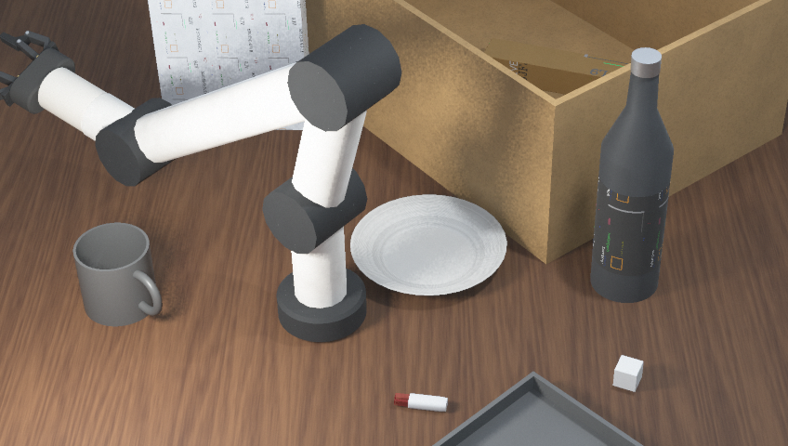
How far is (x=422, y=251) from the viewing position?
1760 millimetres

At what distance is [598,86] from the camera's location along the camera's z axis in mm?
1636

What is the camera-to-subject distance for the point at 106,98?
5.816ft

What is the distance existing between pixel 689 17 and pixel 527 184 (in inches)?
16.20

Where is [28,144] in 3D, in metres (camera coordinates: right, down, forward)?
(-0.467, -0.100, 1.946)

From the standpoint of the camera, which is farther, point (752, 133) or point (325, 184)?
point (752, 133)

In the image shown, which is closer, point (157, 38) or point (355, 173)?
point (355, 173)

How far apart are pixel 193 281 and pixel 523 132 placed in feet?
1.347

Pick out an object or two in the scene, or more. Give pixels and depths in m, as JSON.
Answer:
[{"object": "bottle", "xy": [633, 190], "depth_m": 1.591}, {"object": "block", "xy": [628, 373], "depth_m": 1.573}]

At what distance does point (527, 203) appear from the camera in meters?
1.725

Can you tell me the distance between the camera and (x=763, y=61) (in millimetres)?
1816

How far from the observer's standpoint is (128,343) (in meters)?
1.657

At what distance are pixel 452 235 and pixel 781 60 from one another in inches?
17.93

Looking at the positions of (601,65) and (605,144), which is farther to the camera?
(601,65)

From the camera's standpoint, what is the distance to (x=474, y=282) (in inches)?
66.50

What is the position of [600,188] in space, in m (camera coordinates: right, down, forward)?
(0.220, -0.037, 1.623)

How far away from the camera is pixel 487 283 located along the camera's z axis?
172.0 cm

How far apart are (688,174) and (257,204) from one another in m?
0.521
